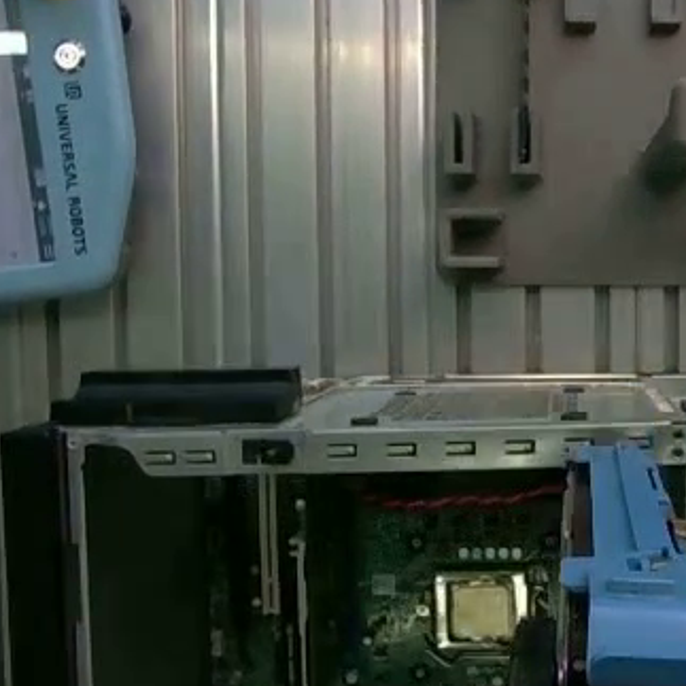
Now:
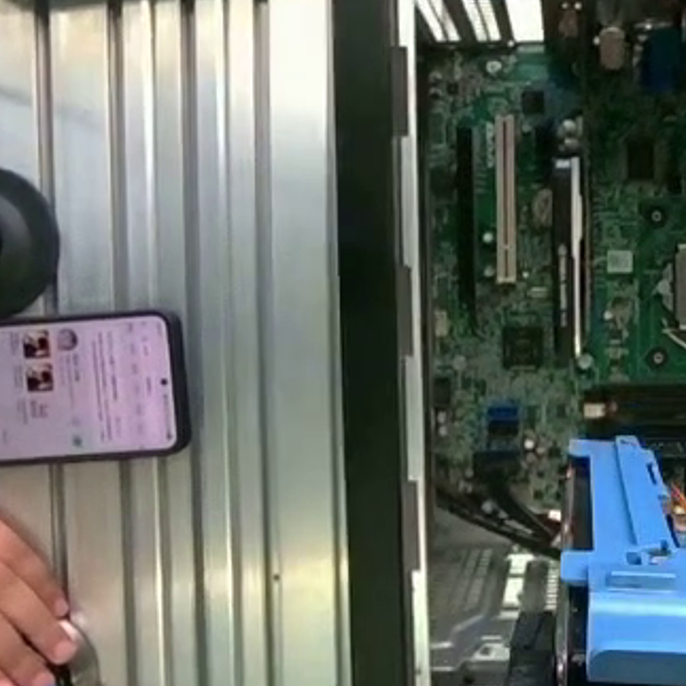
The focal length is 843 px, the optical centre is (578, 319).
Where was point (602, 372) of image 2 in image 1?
[368, 685]
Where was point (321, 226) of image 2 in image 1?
hidden
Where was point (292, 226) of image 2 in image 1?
hidden
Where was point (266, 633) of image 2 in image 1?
out of view
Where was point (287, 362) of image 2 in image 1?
hidden
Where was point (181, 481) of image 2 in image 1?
out of view
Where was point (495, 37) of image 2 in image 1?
hidden
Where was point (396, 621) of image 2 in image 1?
out of view
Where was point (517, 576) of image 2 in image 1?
out of view
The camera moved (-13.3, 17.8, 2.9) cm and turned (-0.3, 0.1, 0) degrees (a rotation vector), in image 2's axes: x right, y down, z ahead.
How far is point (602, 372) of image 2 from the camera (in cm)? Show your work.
Match in image 1: (368, 685)
Lens distortion: small
With the camera's turn undone = (368, 685) rotated by (0.3, -0.1, 0) degrees = (367, 680)
Parallax in y = 680 - 372 = 308 px
Pixels from centre = 680 - 319 = 361 px
Depth = (focal length * move down - pixels from centre * move ahead) / parallax = (843 * 17.8 - 361 * 2.9) / 308 = (15005.4 - 1046.9) / 308 = 13958.5 / 308 = 45.3 cm
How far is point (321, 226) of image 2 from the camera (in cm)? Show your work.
Match in image 1: hidden, so can't triangulate
Depth: about 45.7 cm
